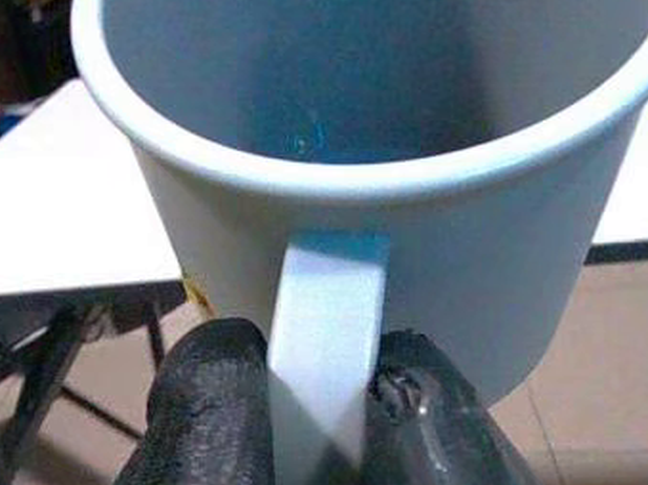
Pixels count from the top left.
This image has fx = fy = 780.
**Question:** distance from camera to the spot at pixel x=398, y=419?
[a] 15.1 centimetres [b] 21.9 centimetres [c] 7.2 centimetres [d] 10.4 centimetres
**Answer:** c

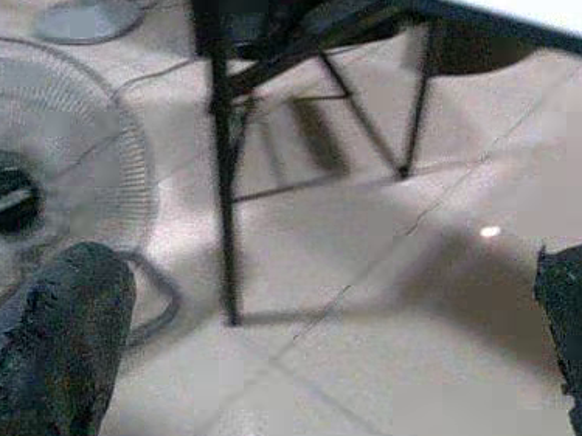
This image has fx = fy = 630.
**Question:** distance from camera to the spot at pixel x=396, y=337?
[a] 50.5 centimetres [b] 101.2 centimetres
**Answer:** b

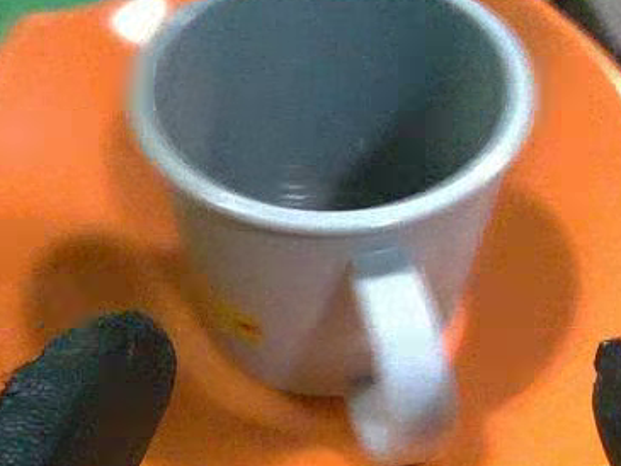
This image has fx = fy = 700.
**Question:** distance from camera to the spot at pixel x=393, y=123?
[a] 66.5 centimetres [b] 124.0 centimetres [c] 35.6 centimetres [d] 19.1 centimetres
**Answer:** d

